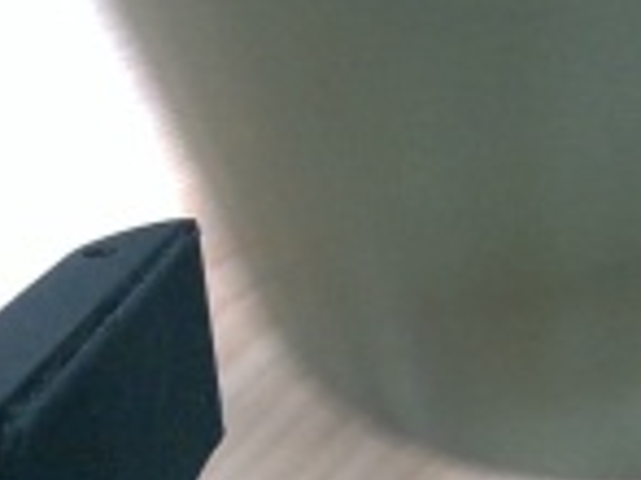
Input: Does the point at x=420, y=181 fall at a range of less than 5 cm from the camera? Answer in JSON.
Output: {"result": false}
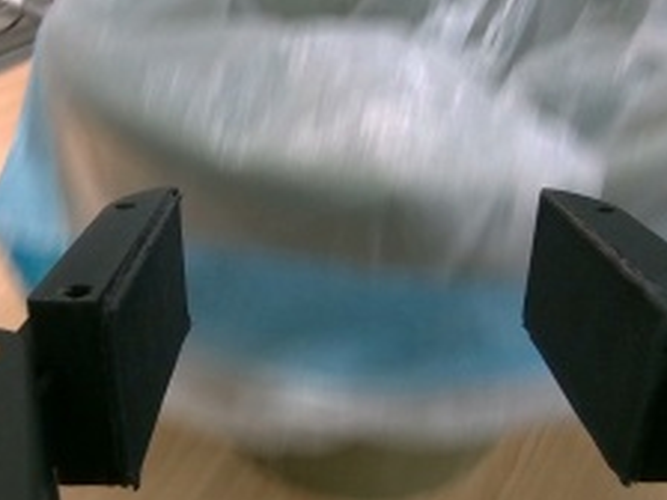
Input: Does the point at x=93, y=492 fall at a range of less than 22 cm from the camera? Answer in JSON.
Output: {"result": false}
